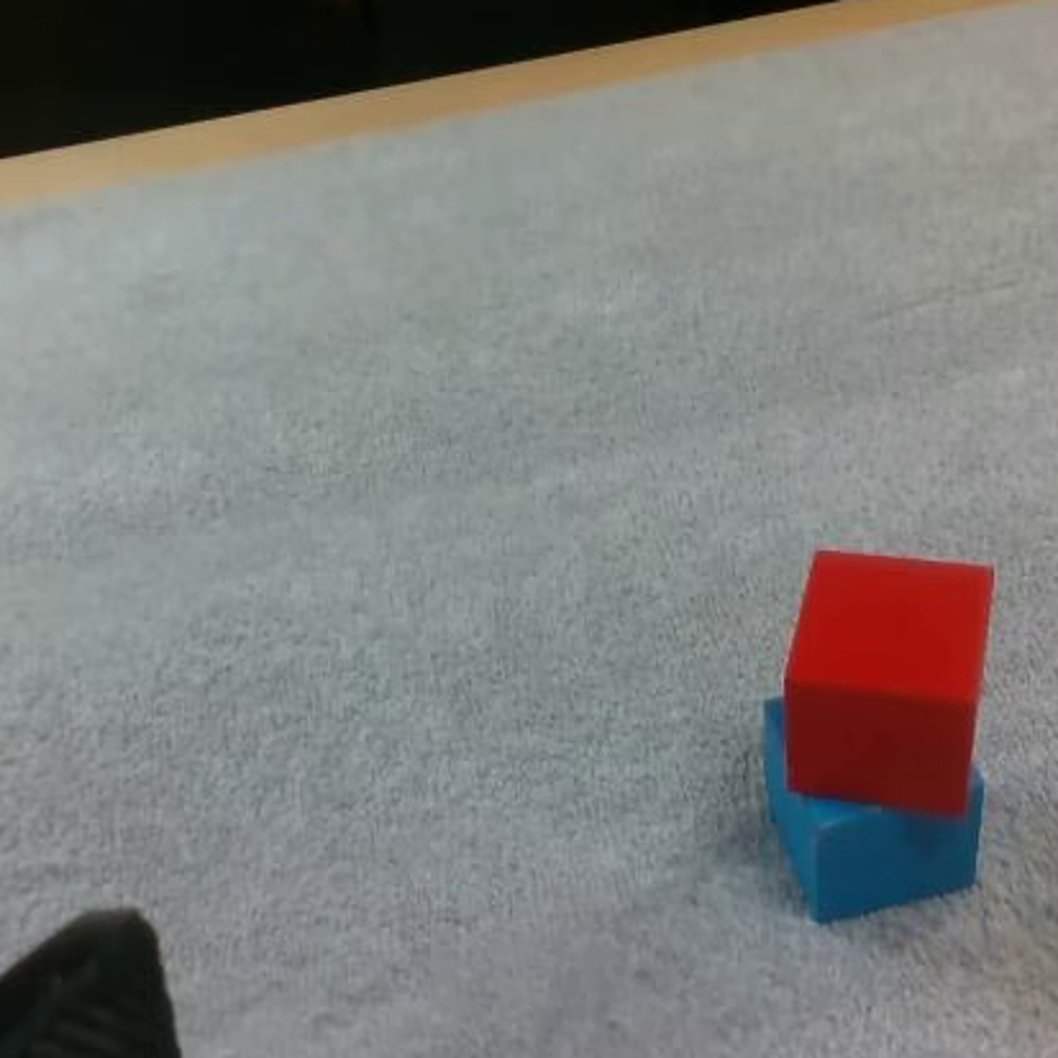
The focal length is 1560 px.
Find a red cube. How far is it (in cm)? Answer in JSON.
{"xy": [887, 662], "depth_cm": 28.5}
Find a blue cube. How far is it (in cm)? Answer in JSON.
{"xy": [864, 859], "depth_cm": 30.9}
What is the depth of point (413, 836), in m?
0.342
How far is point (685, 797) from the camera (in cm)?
34.4
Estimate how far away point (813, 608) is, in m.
0.297
